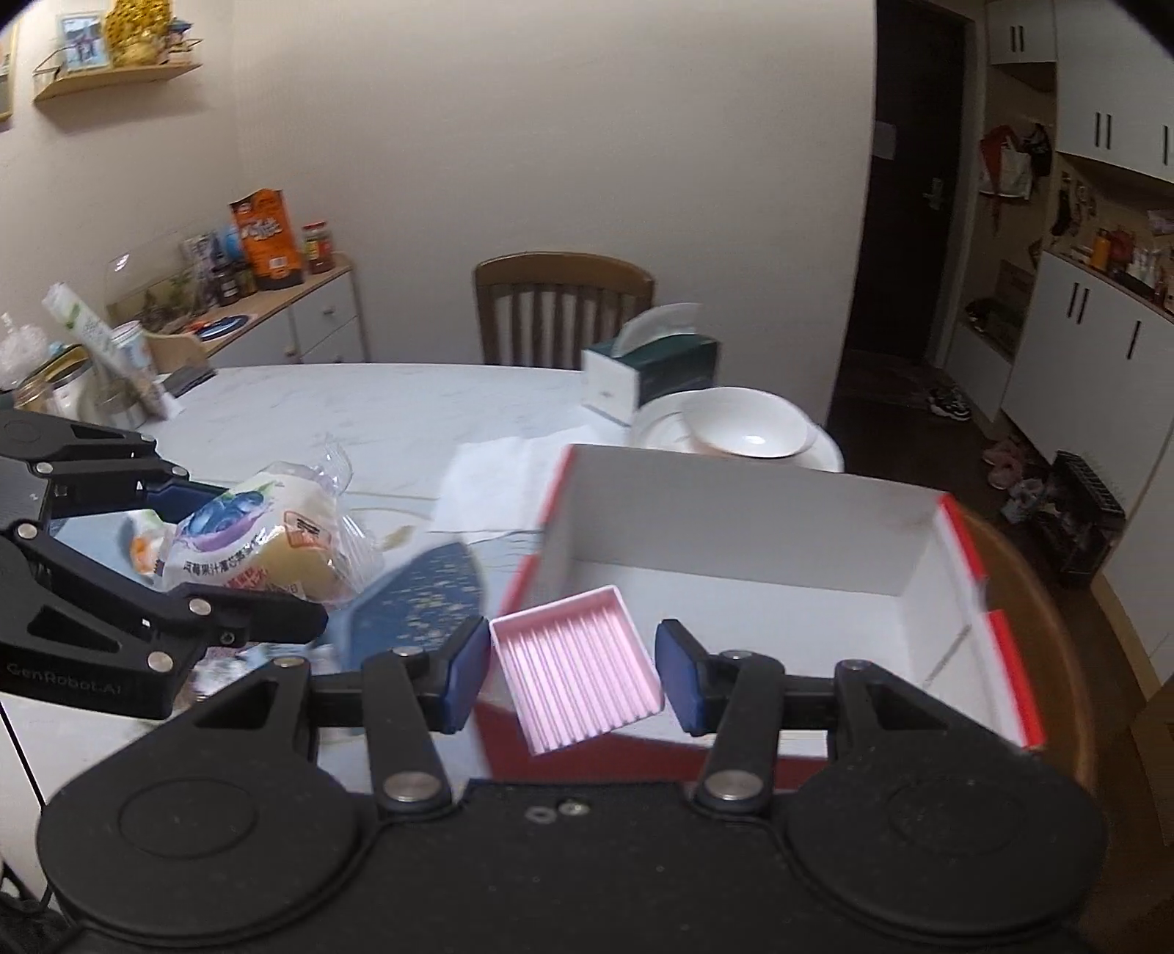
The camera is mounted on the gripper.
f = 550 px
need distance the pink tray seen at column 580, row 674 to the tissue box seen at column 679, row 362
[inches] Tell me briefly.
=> About 19.9 inches.
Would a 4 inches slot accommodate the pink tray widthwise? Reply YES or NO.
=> YES
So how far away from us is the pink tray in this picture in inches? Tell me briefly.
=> It's roughly 5.7 inches from the lens.
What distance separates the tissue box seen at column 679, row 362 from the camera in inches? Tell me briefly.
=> Approximately 23.4 inches.
